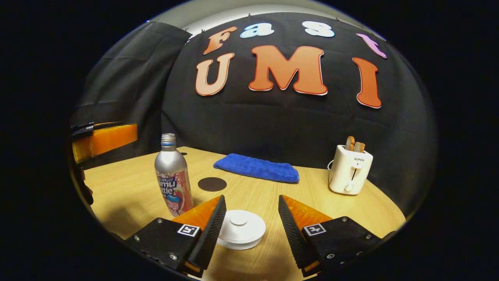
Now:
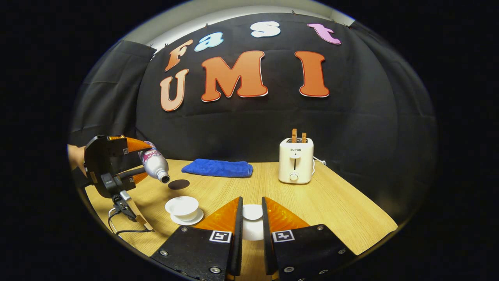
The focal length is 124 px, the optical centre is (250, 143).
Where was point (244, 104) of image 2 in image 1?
[298, 100]
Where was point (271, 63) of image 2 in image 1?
[330, 63]
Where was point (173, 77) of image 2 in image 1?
[214, 60]
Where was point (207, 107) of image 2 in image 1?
[254, 97]
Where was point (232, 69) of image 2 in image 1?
[289, 60]
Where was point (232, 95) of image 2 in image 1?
[287, 88]
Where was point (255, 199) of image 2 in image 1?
hidden
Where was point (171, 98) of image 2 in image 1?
[210, 82]
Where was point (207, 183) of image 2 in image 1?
[249, 186]
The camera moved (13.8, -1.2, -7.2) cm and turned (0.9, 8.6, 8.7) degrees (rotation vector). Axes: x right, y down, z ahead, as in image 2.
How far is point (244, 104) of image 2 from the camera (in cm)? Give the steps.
Same point in image 1: (298, 100)
Lens distortion: too large to triangulate
Depth by eye: about 58.8 cm
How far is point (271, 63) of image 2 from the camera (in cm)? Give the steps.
Same point in image 1: (330, 63)
Lens distortion: too large to triangulate
Depth by eye: about 48.0 cm
